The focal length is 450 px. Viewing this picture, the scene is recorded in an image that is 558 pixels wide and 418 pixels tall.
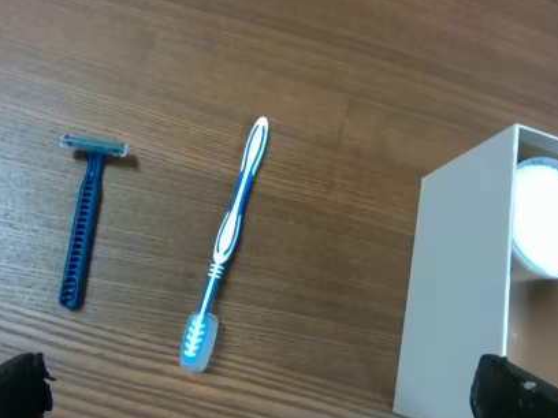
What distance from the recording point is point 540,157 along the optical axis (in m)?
0.29

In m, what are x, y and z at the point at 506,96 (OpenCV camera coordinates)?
(0.209, -0.104, 0.418)

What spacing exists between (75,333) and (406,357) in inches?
8.80

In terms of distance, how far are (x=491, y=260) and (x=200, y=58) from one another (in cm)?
25.2

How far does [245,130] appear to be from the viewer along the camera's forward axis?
340mm

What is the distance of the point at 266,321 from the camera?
30.5 centimetres

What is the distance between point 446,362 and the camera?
0.27 meters

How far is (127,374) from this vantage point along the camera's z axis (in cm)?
27.4

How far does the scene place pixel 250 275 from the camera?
312 mm

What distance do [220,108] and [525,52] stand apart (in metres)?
0.31

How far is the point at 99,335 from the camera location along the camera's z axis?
0.28 metres

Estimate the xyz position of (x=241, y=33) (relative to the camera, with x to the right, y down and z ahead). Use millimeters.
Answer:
(-31, -143, 364)

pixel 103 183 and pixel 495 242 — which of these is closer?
pixel 495 242

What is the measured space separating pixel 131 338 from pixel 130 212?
0.08 m

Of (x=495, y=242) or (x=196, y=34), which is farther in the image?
(x=196, y=34)

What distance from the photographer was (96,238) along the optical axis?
0.29 metres

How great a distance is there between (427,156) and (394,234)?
7.7 centimetres

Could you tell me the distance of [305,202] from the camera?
13.26 inches

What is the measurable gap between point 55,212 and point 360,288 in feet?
0.72

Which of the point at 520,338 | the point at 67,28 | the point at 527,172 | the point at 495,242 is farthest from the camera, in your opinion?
the point at 520,338

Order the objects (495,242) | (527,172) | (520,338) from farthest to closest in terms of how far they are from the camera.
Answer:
1. (520,338)
2. (527,172)
3. (495,242)

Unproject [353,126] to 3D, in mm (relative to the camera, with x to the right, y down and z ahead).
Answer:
(60, -67, 366)

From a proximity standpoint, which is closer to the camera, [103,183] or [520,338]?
[103,183]
